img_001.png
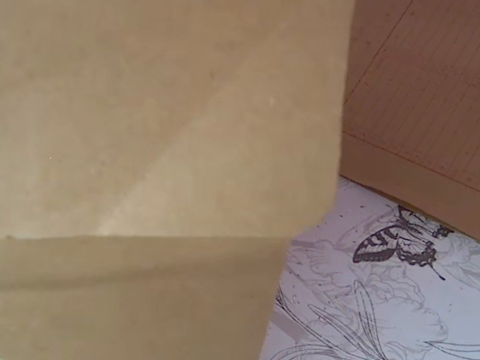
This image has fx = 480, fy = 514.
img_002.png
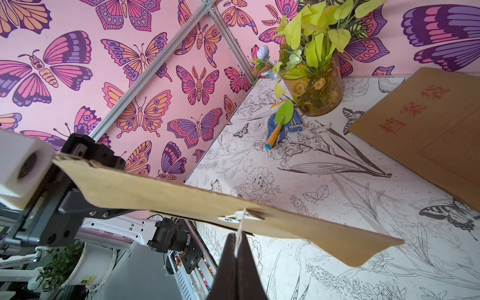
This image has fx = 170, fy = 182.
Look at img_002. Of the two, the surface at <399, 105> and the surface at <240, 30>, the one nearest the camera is the surface at <399, 105>.
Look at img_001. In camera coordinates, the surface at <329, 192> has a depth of 91mm.
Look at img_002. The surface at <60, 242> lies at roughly 165mm from the camera.
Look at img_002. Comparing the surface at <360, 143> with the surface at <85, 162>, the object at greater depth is the surface at <360, 143>.
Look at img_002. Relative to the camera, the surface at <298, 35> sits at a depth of 416mm.
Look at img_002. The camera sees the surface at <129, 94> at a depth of 647mm.
